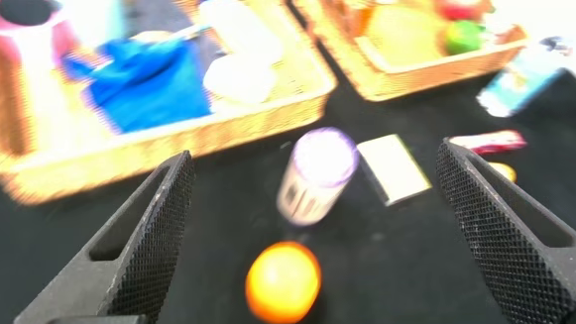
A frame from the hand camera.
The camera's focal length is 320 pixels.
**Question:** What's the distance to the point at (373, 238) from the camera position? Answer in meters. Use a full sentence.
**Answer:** From where the picture was taken, the point at (373, 238) is about 0.401 meters away.

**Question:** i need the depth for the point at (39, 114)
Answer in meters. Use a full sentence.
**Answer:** The range from the camera to the point at (39, 114) is 0.386 meters.

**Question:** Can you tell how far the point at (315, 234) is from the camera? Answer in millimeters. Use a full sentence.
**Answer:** The distance from the camera to the point at (315, 234) is 389 millimeters.

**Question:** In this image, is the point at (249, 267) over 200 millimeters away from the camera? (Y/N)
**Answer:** Y.

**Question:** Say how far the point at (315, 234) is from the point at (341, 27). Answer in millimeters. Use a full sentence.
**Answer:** The point at (315, 234) and the point at (341, 27) are 351 millimeters apart.

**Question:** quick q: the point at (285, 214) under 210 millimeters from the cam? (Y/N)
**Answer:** N.

